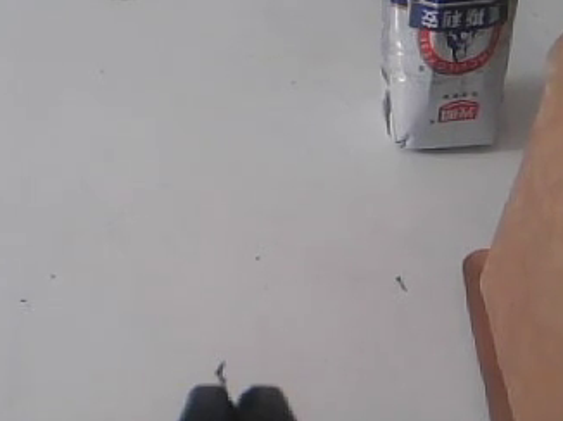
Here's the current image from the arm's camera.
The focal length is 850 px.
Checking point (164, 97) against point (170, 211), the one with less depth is point (170, 211).
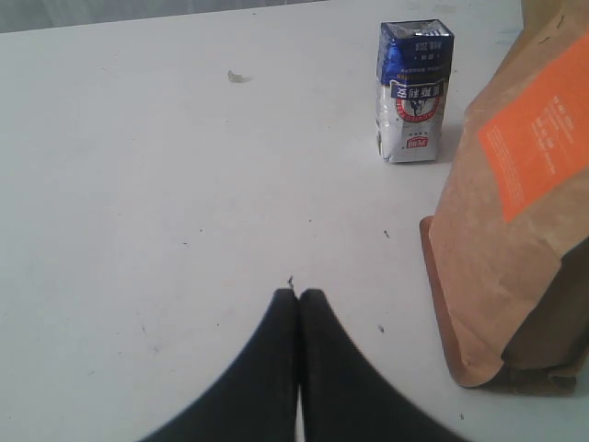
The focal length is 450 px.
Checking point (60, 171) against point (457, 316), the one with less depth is point (457, 316).
